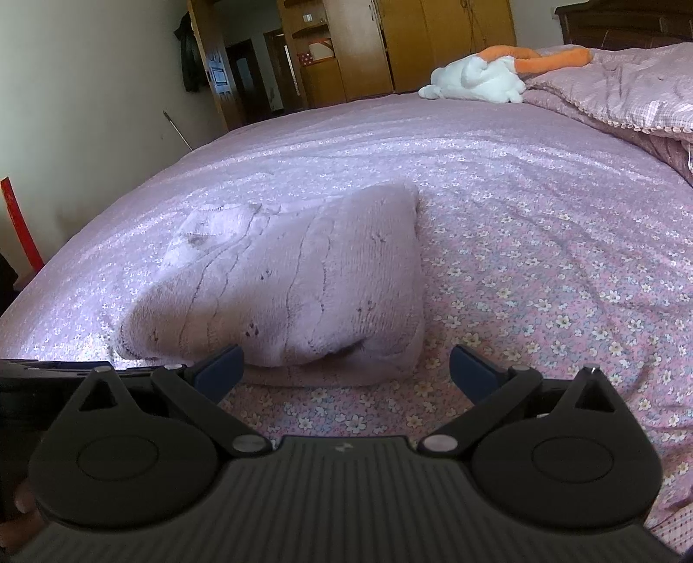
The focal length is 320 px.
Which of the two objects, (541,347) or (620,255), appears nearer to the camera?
(541,347)

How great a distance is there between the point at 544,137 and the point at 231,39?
3859 millimetres

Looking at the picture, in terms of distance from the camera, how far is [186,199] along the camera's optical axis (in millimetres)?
589

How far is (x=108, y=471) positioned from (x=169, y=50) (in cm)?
330.0

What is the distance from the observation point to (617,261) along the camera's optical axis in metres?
0.208

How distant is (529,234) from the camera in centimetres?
26.9

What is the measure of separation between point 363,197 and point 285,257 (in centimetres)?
8.7

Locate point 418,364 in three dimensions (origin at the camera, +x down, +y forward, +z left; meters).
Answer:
(0.059, 0.192, -0.046)

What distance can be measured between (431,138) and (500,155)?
0.175 m

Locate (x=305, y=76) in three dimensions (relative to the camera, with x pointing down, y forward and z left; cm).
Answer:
(-185.9, 264.7, 38.1)

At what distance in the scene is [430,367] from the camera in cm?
18.8

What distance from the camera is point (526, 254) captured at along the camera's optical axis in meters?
0.248

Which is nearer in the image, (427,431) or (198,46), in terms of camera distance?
(427,431)

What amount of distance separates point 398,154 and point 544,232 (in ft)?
1.060

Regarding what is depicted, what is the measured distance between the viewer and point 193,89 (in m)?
2.460

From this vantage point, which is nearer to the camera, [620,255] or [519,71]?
[620,255]

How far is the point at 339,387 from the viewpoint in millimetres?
191

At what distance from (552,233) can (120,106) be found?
2559mm

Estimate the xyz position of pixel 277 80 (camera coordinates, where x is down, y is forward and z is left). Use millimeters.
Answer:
(-2199, 3175, 779)

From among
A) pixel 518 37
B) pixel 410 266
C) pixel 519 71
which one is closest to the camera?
pixel 410 266

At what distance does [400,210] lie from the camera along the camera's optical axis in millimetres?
248

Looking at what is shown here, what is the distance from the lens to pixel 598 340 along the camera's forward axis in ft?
0.539

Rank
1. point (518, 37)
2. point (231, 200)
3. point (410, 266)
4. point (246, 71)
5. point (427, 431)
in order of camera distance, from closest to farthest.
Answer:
point (427, 431), point (410, 266), point (231, 200), point (518, 37), point (246, 71)
